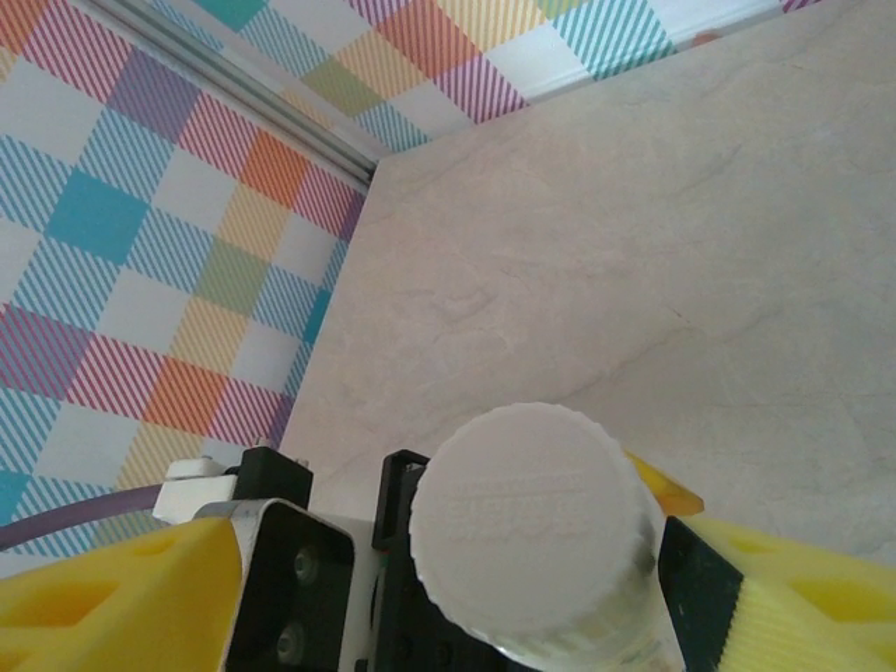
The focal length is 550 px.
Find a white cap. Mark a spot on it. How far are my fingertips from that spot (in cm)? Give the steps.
Where the fingertips would meet: pixel (450, 545), depth ~ 9.3 cm
White cap: pixel (534, 511), depth ~ 9.3 cm
Forward = object depth - fingertip depth = 9.3 - 9.3 = 0.0 cm
Right of the fingertips ~ 1.4 cm
Down from the fingertips ~ -0.6 cm
Distance = sqrt(forward**2 + right**2 + down**2) = sqrt(0.0**2 + 1.4**2 + (-0.6)**2) = 1.5 cm
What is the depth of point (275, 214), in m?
0.812
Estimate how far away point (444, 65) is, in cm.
61.8
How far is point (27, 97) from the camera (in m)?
0.611
